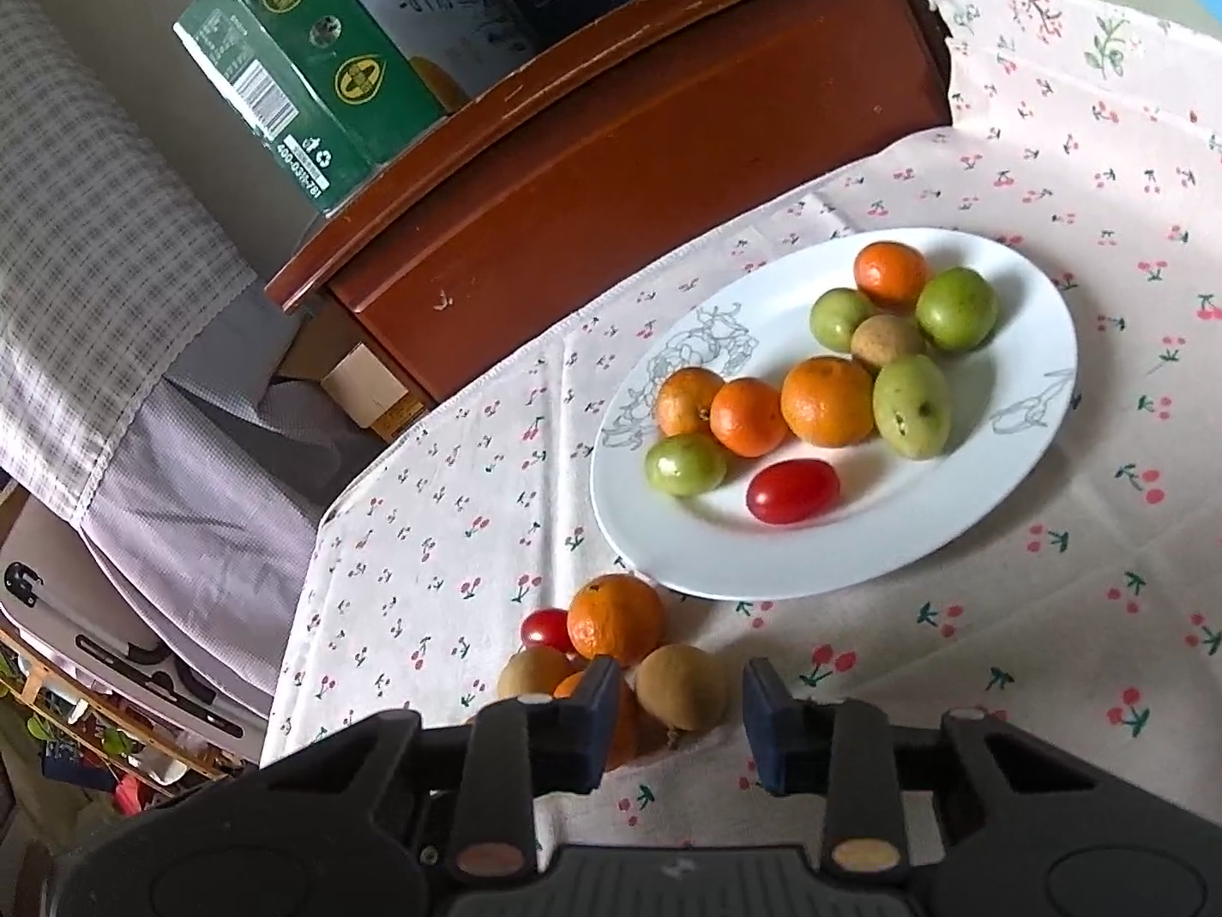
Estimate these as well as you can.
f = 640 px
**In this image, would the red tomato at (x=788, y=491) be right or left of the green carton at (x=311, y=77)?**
right

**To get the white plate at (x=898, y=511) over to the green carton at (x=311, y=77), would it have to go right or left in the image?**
left

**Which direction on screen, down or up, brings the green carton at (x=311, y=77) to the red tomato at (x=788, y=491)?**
down

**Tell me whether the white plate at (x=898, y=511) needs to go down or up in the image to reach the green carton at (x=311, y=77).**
up

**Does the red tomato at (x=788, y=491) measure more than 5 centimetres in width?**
no

